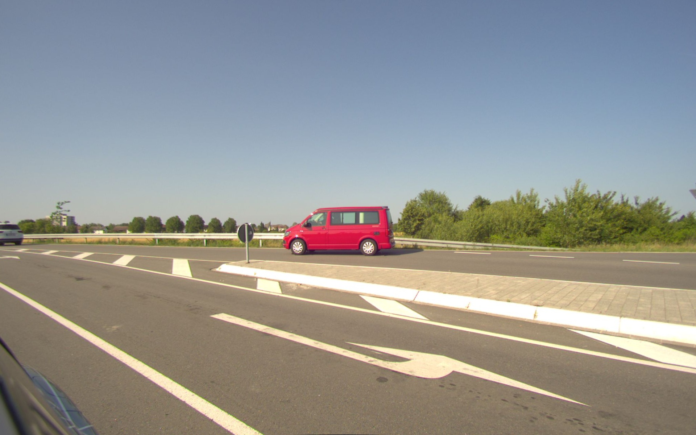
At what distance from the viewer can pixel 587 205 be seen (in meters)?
28.9

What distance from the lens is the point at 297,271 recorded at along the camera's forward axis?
9.65m

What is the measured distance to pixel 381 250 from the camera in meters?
14.3

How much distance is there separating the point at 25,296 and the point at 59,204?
37.7m

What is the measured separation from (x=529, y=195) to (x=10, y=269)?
129 feet

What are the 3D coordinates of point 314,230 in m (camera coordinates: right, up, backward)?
(-1.16, -0.55, -14.95)

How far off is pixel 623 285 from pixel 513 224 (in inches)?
1119

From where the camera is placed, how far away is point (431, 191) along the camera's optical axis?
69.8 m

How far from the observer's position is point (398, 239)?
14.2 m

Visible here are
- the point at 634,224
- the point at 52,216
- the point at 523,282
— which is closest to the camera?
the point at 523,282

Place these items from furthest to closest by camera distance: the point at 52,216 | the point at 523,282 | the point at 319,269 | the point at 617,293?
the point at 52,216 → the point at 319,269 → the point at 523,282 → the point at 617,293

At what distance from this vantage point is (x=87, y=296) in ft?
24.9

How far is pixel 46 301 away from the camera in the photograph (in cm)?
710

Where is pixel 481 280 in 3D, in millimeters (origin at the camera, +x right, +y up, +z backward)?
(2981, -1339, -7788)

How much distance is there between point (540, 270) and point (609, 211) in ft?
92.8

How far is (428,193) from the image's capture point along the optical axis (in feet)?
227

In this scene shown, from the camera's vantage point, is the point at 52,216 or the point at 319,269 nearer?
the point at 319,269

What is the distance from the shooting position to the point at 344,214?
14798 millimetres

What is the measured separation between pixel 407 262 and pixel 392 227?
2121 millimetres

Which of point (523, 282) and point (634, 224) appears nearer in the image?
point (523, 282)

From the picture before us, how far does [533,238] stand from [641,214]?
33.1 ft

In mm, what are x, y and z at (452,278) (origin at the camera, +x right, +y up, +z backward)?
(2458, -1356, -8120)

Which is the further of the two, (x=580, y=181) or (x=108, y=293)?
(x=580, y=181)
